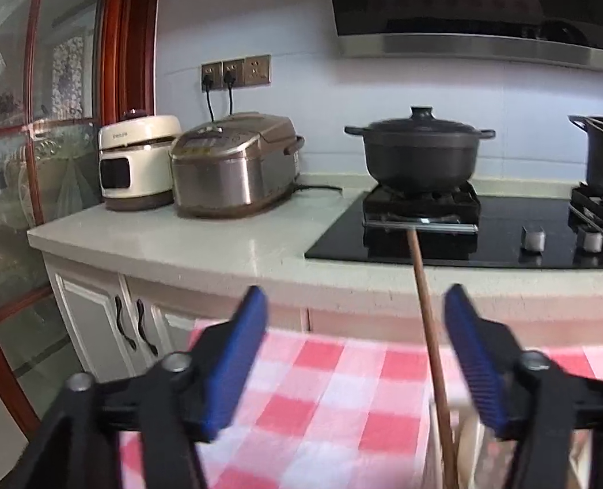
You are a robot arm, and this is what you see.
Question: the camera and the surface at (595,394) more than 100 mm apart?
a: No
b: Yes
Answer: a

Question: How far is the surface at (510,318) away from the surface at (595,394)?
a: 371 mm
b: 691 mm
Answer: a

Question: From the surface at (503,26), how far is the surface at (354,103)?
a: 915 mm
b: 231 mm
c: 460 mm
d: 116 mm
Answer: c

